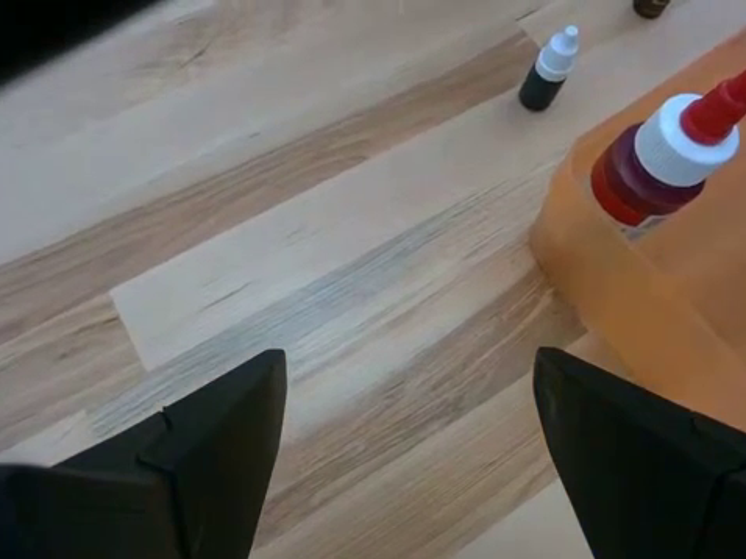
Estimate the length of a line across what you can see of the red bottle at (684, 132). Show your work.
True size ≈ 2.9 cm
Edges: (664, 104), (712, 172)
Apparent size = √((712 − 664)² + (172 − 104)²) = 83 px
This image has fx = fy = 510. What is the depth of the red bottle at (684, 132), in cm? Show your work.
Distance = focal length × true size ÷ apparent size = 510 × 2.9 ÷ 83 = 17.8 cm
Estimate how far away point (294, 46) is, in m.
0.283
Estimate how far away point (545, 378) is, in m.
0.100
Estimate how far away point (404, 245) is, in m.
0.250
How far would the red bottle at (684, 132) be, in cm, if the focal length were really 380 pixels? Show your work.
Distance = focal length × true size ÷ apparent size = 380 × 2.9 ÷ 83 = 13.3 cm
